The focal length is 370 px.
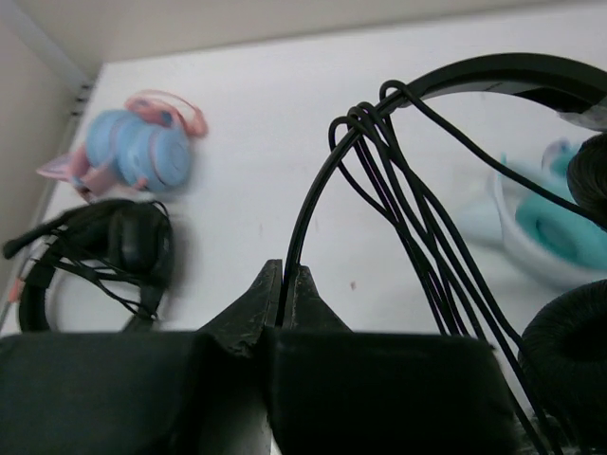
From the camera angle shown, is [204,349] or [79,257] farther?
[79,257]

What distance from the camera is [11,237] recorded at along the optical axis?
1.655ft

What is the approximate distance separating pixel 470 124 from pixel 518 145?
58 mm

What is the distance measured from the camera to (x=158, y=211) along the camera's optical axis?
0.408m

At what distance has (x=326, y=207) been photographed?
16.76 inches

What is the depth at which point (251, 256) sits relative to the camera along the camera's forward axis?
1.364 ft

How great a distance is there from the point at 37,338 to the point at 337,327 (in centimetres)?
5.9

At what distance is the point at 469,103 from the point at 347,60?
177 mm

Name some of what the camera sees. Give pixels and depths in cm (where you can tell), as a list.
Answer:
- thin black cable (366, 127)
- thin headband (493, 68): 12.2 cm

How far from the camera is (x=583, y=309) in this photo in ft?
0.512

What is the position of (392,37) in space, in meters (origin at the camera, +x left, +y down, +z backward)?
(-0.126, -0.275, -0.526)

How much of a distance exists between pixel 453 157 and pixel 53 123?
0.600 metres

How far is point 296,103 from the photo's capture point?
0.503 meters

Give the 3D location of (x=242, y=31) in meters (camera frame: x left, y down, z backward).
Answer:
(0.092, -0.300, -0.556)

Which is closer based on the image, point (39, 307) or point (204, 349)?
point (204, 349)

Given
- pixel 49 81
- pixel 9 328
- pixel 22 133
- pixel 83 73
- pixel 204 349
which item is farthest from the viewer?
pixel 83 73

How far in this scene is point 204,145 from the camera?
499mm

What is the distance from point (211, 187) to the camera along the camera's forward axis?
0.466 metres
